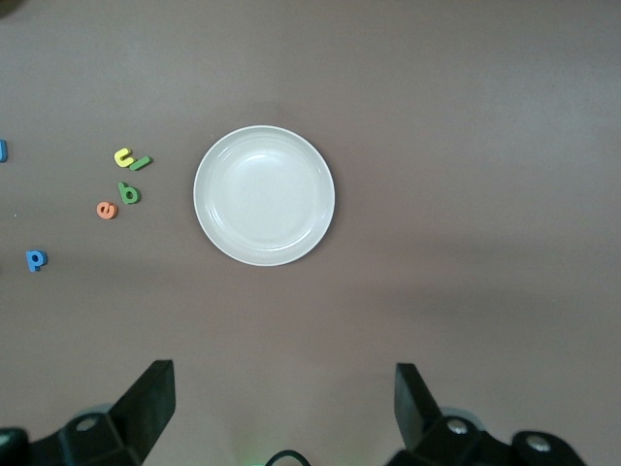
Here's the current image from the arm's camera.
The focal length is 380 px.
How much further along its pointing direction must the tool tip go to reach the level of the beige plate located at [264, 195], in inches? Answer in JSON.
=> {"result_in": 15.7}
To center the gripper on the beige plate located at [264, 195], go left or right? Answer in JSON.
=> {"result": "left"}
